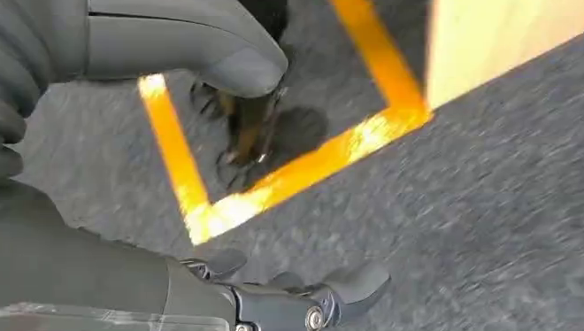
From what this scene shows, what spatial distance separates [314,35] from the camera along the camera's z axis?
804 mm

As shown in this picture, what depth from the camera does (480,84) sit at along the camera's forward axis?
691 mm

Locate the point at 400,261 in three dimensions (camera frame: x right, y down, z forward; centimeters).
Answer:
(18.3, 16.3, 64.8)

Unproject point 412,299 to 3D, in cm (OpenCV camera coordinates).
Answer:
(19.9, 22.1, 62.7)

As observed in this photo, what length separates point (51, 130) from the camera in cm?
93.7

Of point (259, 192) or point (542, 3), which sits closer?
point (542, 3)

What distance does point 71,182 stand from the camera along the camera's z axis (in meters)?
0.879

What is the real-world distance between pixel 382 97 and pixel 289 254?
1.120 feet

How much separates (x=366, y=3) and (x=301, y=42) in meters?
0.153

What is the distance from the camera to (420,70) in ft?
2.380

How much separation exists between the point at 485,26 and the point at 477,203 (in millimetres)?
282

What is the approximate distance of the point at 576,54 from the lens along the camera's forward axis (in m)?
0.665

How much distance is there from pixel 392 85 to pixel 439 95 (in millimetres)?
97

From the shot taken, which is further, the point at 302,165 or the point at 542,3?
the point at 302,165

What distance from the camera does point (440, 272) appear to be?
62.7 cm

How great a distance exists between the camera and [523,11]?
536 mm

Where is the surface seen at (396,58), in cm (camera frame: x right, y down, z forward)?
(20.1, -20.5, 74.3)

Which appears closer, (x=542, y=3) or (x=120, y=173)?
(x=542, y=3)

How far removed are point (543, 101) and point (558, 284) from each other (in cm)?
30.2

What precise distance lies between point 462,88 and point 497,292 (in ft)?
1.127

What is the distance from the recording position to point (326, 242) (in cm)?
68.9
